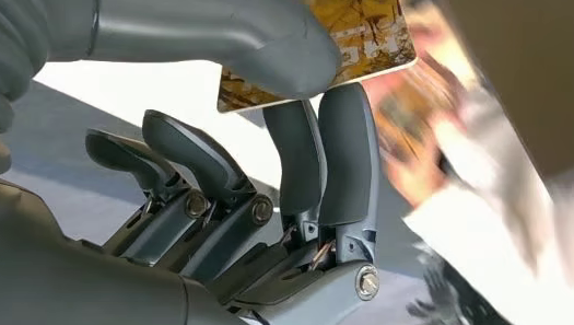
<question>Depth of pixel column 219, row 127 from the viewer?</question>
<answer>Around 0.511 meters</answer>
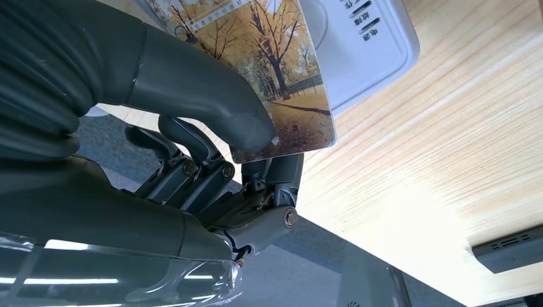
<question>Depth of pixel column 479, row 29 from the viewer?</question>
<answer>Around 0.142 meters</answer>
